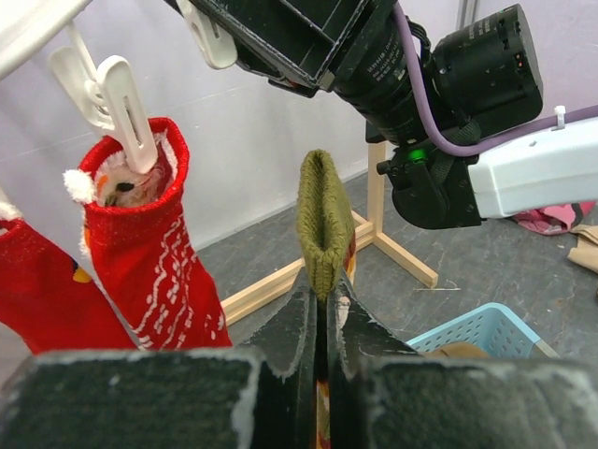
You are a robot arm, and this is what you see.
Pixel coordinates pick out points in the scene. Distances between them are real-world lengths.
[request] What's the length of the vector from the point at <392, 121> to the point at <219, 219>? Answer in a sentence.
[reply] My estimate is 50.3 cm.
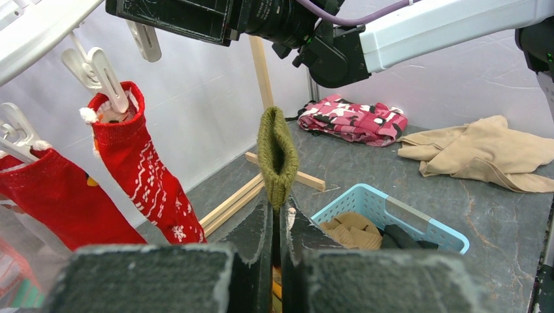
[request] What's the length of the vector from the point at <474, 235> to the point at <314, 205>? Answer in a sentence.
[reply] My estimate is 30.9 cm.
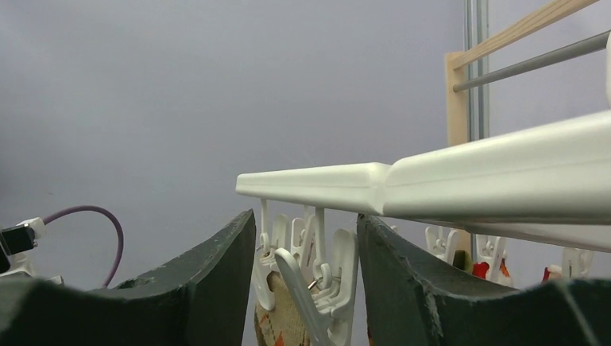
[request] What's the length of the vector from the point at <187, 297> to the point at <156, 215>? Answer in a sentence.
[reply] My estimate is 68.6 cm.
